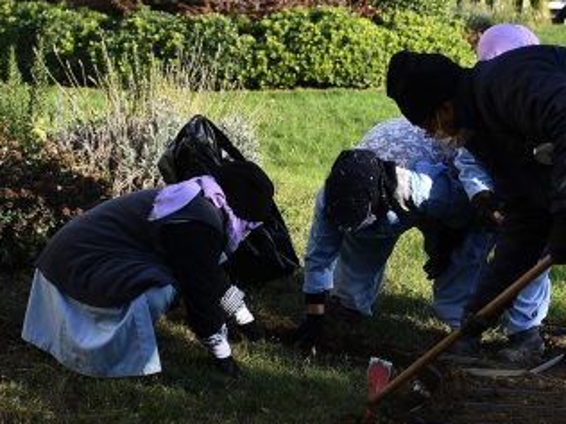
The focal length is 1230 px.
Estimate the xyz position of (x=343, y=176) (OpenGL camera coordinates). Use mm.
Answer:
(276, 163, -5640)

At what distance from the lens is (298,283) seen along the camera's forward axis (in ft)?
23.1

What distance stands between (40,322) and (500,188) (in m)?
2.19

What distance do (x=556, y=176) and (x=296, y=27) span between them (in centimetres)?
1045

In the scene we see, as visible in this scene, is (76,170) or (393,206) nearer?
(393,206)

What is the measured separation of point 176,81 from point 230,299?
4987 millimetres

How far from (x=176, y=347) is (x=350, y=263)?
3.29 feet

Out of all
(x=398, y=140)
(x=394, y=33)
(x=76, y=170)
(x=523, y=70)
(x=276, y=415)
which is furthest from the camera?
(x=394, y=33)

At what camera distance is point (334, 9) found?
1452 cm

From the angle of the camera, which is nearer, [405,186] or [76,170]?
[405,186]

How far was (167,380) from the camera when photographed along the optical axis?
5.38 meters

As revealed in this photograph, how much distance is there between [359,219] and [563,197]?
189 cm

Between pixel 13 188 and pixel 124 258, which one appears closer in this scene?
pixel 124 258

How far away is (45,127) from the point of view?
861 cm

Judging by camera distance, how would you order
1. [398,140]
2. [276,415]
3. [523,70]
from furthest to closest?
[398,140], [276,415], [523,70]

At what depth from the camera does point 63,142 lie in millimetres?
8093

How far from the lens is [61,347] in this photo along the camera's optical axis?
539 cm

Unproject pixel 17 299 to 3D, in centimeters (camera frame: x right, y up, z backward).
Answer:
(-135, -45, -645)

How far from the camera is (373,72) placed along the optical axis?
14.1 m

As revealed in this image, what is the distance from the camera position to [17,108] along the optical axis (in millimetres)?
8446

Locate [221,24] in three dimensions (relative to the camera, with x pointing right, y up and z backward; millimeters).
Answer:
(-664, 2064, -13790)

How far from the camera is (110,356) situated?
5.26 metres

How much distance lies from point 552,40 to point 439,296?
13232 millimetres
